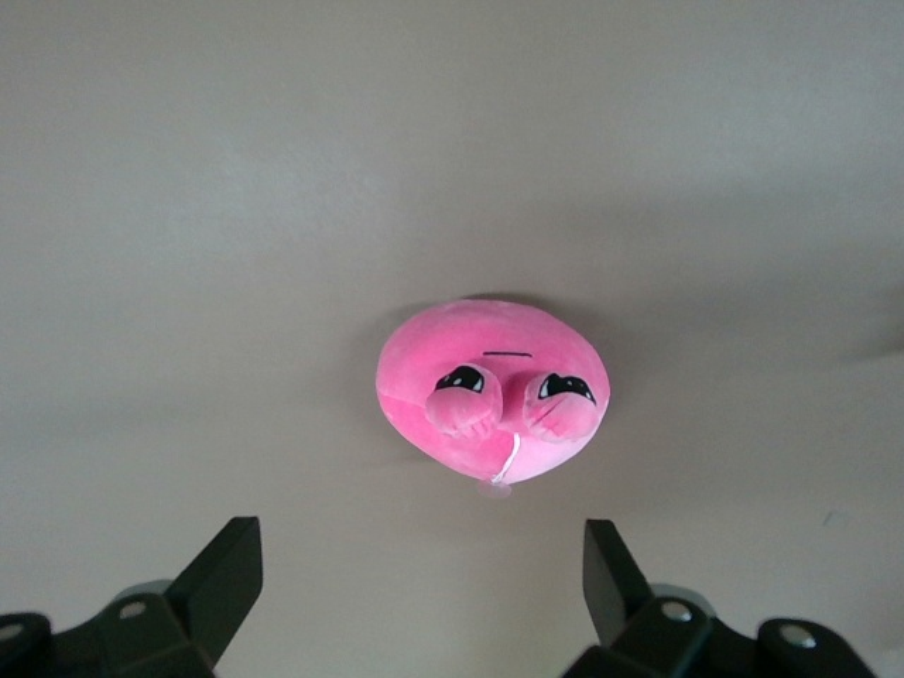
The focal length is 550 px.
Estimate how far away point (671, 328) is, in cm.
51.9
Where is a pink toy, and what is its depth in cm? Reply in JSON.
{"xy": [490, 384], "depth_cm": 35.5}
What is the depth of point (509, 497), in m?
0.566
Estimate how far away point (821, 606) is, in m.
0.594
